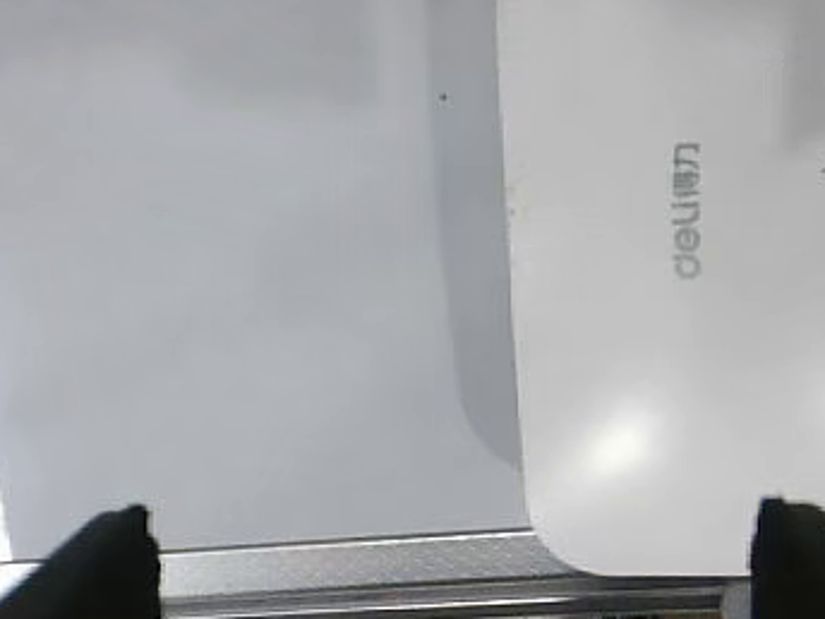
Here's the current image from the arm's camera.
For the gripper to line up with the eraser at pixel (694, 190), what vertical move in the end effector's frame is needed? A rough figure will do. Looks like 10mm up.
tcp to the board at pixel (169, 164) along the approach axis, how far
A rough figure will do. 151mm from the fingertips.
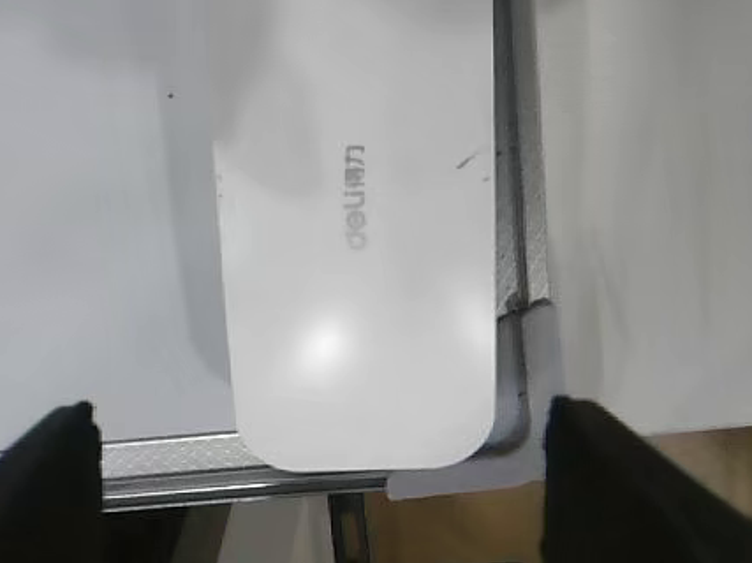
For the gripper to line up with the eraser at pixel (351, 178), what vertical move in the end effector's frame is needed? A rough figure will do. Looks like 12mm up.
tcp to the eraser at pixel (351, 178) along the approach axis, how far
A rough figure will do. 89mm from the fingertips.
